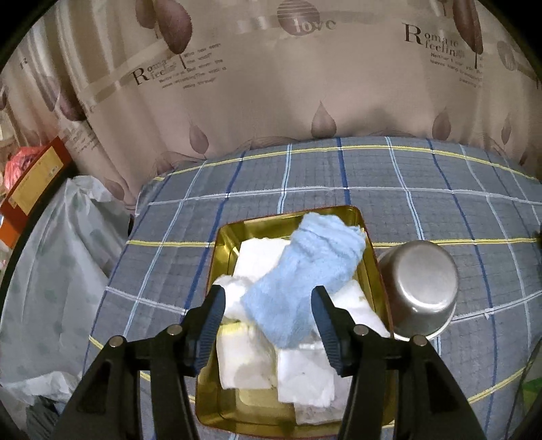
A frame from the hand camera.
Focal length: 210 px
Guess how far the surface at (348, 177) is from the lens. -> 12.7 inches.
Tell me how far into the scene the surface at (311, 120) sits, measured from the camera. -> 13.9 inches.
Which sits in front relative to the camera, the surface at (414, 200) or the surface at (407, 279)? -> The surface at (407, 279).
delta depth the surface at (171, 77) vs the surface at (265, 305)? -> 5.9 inches.
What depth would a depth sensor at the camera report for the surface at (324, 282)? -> 5.8 inches.
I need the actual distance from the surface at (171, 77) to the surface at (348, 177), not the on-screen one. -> 15.7 inches.
